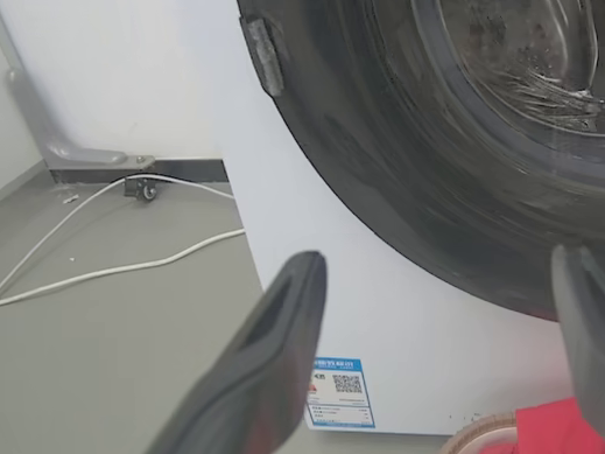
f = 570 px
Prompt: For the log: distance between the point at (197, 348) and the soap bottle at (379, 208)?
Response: No soap bottle in view, so I can't say.

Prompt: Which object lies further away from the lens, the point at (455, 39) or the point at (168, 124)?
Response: the point at (168, 124)

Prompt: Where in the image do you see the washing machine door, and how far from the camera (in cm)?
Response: (378, 113), 36.4 cm

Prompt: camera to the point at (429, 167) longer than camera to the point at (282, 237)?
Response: no

